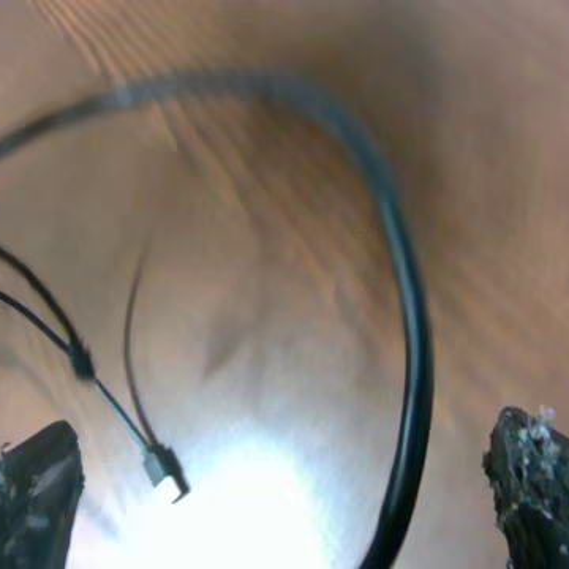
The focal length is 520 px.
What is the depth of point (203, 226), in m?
0.353
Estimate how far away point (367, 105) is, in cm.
33.2
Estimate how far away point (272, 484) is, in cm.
28.3
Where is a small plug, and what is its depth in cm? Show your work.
Pixel: (163, 471)
Opposite edges: (154, 447), (176, 501)
Size in the image = √((176 − 154)² + (501 − 447)²) = 58 px
Physical size ≈ 3.5 cm
Depth = focal length × physical size ÷ size in the image = 520 × 3.5 ÷ 58 = 31.4 cm
